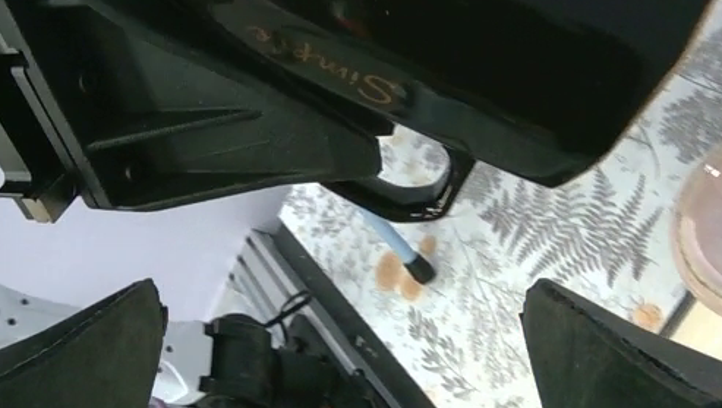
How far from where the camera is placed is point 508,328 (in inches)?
18.77

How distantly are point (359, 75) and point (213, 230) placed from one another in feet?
2.509

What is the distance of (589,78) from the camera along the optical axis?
4.80 inches

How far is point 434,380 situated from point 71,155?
0.410 m

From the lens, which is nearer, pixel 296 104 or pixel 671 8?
pixel 671 8

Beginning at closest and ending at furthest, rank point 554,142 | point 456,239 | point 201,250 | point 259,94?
point 554,142 < point 259,94 < point 456,239 < point 201,250

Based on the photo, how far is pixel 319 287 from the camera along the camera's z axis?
708 millimetres

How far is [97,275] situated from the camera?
81.2 cm

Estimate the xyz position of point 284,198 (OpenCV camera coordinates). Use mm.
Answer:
(-107, -8, 886)

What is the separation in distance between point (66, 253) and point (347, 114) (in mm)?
721

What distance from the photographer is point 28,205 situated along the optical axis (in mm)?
172

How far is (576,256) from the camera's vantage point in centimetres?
44.8

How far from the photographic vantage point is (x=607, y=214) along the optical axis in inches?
17.31

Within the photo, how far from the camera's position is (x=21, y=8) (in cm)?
14.6

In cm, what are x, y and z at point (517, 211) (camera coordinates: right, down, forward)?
(12.3, 0.6, 50.4)

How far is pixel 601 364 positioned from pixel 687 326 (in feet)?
0.999

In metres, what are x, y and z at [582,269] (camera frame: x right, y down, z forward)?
(0.153, 0.046, 0.442)

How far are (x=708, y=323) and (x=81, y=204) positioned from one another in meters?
0.680

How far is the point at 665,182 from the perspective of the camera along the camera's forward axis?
411 mm

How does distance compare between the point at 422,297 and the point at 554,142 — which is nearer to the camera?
the point at 554,142

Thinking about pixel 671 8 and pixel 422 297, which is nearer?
pixel 671 8

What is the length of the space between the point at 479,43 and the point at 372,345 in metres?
0.511

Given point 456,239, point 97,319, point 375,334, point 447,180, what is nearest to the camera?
point 97,319
